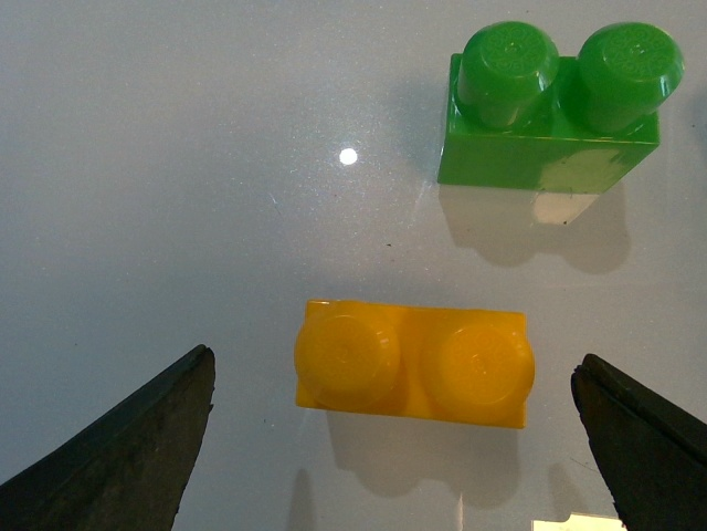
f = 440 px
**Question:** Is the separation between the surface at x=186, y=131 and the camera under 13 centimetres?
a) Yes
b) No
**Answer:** b

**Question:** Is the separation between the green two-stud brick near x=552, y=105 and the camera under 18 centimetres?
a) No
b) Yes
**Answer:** b

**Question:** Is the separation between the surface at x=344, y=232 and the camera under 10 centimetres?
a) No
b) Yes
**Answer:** a

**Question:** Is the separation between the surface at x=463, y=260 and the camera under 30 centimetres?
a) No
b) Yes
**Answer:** b

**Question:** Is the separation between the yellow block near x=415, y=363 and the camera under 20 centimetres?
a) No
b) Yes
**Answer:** b

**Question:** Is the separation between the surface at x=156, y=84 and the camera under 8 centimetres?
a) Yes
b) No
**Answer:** b

